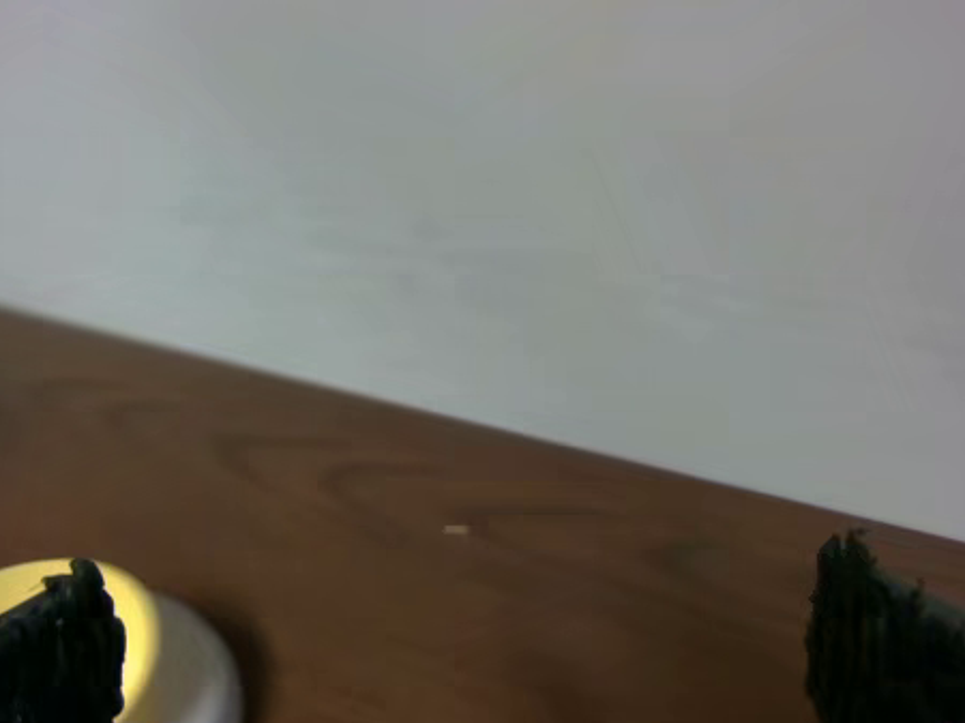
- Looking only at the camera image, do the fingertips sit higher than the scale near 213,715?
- yes
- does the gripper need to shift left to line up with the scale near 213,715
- yes
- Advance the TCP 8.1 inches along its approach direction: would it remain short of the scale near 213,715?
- no
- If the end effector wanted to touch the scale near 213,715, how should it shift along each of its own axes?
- left by 4.4 inches; down by 8.1 inches; forward by 6.2 inches
